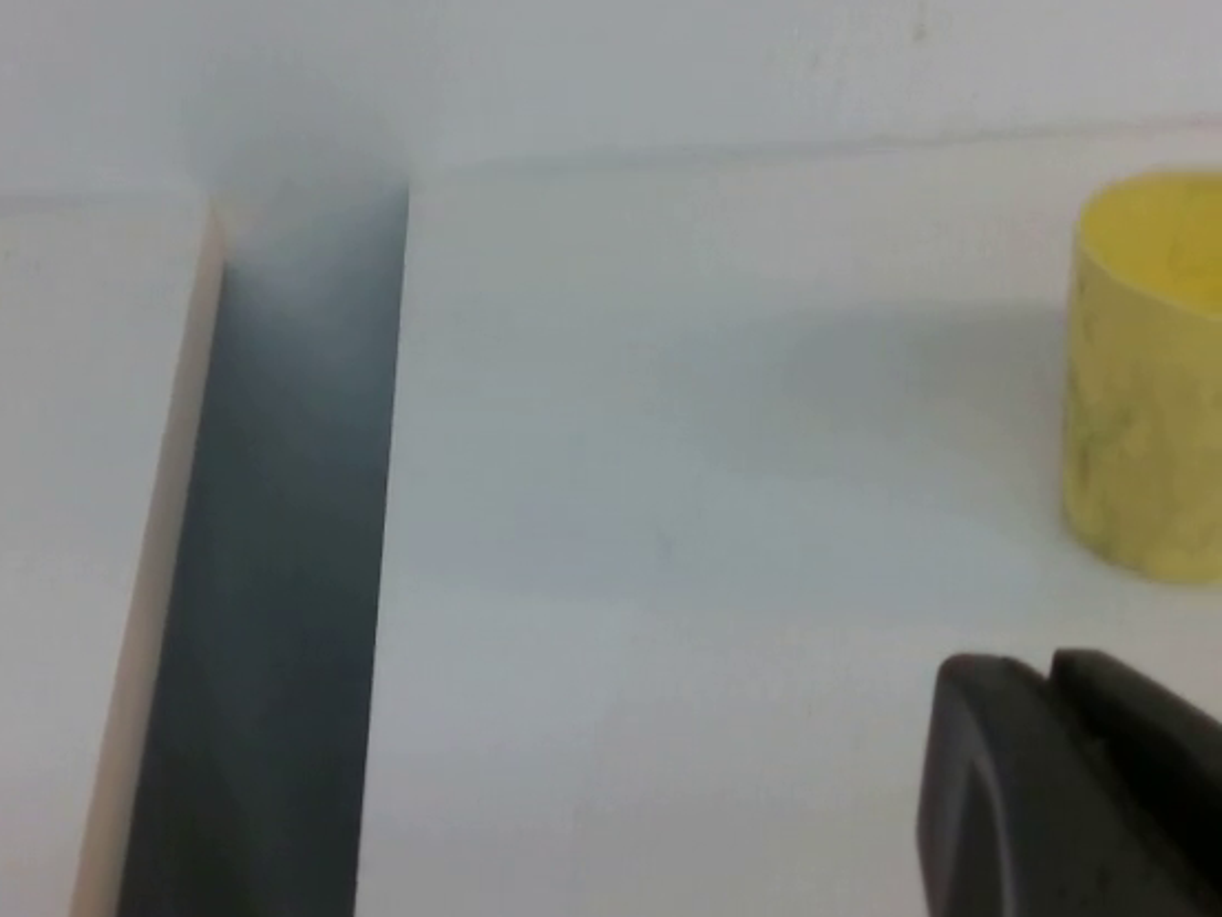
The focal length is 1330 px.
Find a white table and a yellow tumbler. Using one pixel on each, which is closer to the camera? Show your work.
White table: pixel (692, 533), depth ≈ 40.7 cm
Yellow tumbler: pixel (1145, 372), depth ≈ 34.1 cm
Depths: 34.1 < 40.7
Answer: yellow tumbler
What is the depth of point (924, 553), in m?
0.391
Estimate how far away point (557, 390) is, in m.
0.474
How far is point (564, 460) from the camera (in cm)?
44.1
